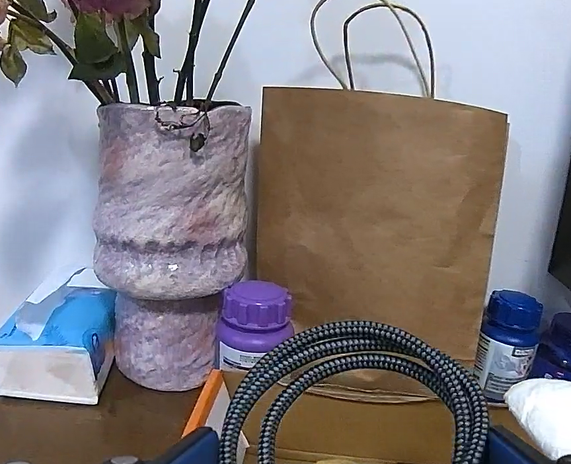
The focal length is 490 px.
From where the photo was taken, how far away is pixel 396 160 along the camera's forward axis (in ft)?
1.211

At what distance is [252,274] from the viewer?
0.444 m

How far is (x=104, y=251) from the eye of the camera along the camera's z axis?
1.220 feet

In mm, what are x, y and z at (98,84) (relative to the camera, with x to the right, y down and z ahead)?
(-145, -116, 351)

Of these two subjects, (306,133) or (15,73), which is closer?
(15,73)

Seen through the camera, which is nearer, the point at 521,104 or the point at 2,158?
the point at 521,104

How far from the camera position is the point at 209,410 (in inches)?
11.13

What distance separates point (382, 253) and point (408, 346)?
0.231m

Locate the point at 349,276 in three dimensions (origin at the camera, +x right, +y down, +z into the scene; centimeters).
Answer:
(5.2, 3.6, 39.4)

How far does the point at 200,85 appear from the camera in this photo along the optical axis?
17.40 inches

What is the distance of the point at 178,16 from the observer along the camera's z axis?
0.429 metres

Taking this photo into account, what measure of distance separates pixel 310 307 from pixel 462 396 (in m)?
0.278

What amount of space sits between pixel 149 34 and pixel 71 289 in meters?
0.259

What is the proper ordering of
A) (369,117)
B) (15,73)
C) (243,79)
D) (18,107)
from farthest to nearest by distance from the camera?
(18,107) > (243,79) > (369,117) > (15,73)

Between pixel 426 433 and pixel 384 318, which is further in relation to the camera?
pixel 384 318

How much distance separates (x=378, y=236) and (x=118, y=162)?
0.205 metres

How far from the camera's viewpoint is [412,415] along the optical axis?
311 millimetres

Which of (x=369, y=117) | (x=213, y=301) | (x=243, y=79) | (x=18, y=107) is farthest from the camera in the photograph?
(x=18, y=107)

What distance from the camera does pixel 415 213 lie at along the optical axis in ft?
1.223

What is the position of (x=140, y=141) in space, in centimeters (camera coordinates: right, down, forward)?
(-10.3, -6.6, 33.5)

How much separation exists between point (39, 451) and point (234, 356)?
171mm

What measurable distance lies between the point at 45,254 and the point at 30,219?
4.3 cm

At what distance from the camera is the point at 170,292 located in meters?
0.361
